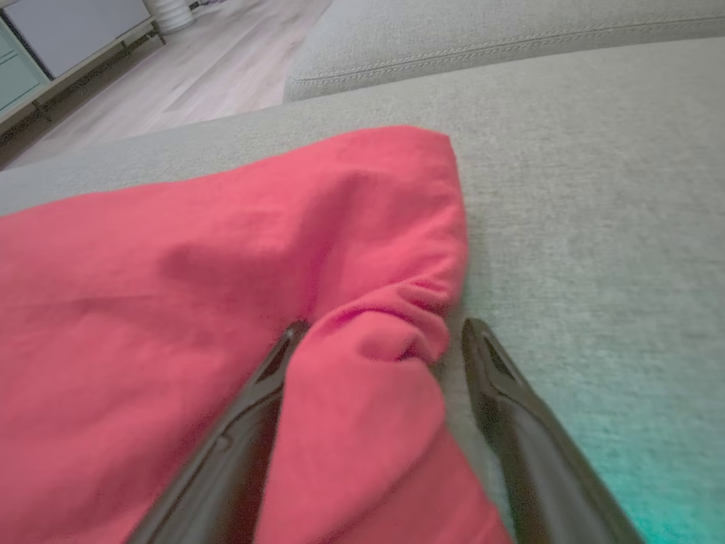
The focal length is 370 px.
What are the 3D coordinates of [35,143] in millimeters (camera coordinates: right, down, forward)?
(-1507, -590, 1783)

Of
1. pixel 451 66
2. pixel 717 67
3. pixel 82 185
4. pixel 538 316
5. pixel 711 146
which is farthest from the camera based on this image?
pixel 451 66

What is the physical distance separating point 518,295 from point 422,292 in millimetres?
36

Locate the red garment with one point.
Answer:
(124, 301)

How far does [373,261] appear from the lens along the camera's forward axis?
0.333 feet

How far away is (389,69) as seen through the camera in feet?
1.334

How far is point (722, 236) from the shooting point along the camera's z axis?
0.103 metres

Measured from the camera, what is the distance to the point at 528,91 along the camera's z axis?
0.196 m

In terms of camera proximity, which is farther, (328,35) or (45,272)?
(328,35)

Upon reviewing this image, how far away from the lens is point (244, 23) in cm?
231.3

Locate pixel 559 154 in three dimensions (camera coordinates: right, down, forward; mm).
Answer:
(78, -47, 147)

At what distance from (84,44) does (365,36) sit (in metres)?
2.286

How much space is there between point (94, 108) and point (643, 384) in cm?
244.0

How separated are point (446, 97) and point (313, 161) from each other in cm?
13.1

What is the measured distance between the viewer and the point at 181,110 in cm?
152.5

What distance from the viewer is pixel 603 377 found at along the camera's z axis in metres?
0.084

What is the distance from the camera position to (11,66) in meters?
1.681

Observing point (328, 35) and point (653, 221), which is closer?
point (653, 221)
